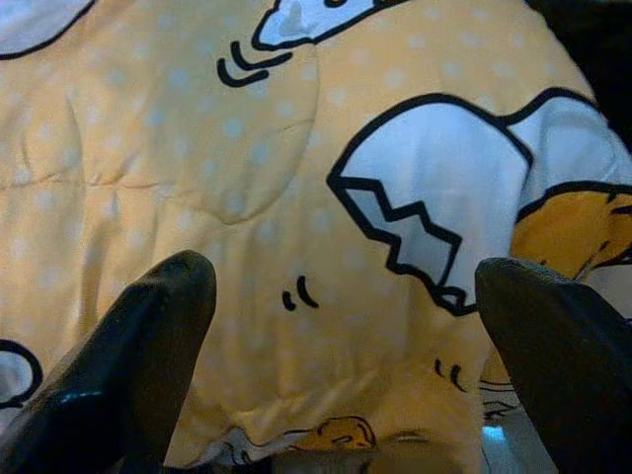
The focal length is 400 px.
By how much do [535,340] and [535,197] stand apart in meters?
0.143

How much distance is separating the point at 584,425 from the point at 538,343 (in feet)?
0.051

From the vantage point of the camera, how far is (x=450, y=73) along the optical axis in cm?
19.0

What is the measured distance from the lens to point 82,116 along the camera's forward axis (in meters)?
0.222

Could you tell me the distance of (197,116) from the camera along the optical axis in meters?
0.209

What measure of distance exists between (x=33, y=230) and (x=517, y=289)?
0.735ft

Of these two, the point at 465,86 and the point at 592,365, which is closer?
the point at 592,365

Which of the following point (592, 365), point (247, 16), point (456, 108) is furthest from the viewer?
point (247, 16)

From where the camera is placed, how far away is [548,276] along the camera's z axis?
8.4cm

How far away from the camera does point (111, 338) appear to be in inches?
2.51

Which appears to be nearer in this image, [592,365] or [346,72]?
[592,365]

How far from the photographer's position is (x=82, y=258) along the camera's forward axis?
202mm

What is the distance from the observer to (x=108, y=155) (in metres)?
0.212

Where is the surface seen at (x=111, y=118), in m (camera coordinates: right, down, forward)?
(-0.111, -0.063, 0.219)

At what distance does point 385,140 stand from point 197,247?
103 mm

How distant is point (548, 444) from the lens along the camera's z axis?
0.253 ft

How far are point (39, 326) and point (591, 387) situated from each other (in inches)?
9.09

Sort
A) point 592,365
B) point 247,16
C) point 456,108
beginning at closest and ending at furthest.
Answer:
point 592,365 < point 456,108 < point 247,16

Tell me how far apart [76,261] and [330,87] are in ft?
0.507

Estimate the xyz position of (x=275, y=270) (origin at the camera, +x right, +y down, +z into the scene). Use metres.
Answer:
(-0.020, 0.018, 0.201)

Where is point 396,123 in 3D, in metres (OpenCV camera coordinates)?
(0.038, -0.052, 0.188)

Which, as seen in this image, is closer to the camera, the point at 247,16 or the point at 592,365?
the point at 592,365

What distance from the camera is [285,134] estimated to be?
0.646 feet
